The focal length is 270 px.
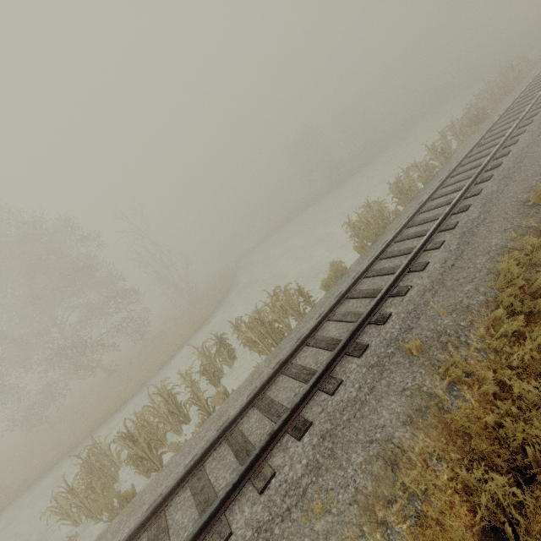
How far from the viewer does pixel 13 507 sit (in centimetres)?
1345

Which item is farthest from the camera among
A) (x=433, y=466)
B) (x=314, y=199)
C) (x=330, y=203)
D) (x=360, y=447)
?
(x=314, y=199)

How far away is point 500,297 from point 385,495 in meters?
3.85

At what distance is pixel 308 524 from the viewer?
3.70 metres

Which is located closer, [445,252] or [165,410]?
[445,252]

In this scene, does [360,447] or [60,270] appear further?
[60,270]

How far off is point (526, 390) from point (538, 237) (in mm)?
4174

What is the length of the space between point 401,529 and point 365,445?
0.98 meters

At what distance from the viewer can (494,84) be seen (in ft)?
83.7

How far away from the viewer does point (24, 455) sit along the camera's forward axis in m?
19.3

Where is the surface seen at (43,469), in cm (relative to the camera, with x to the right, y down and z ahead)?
(-1291, 1132, 1538)

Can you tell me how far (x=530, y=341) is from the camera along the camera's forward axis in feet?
12.7

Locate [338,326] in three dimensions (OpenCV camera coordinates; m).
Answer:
(1.80, 1.49, 7.17)

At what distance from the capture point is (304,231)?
1202 inches

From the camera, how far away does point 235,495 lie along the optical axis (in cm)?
456

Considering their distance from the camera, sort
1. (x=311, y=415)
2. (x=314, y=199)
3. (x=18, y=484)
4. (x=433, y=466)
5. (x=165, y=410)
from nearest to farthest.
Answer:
1. (x=433, y=466)
2. (x=311, y=415)
3. (x=165, y=410)
4. (x=18, y=484)
5. (x=314, y=199)

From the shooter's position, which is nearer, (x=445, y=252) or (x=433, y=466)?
(x=433, y=466)

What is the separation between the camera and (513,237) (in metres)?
5.97

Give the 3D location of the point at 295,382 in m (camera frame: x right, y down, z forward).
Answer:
(0.58, 2.61, 6.29)

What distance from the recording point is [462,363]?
439 centimetres
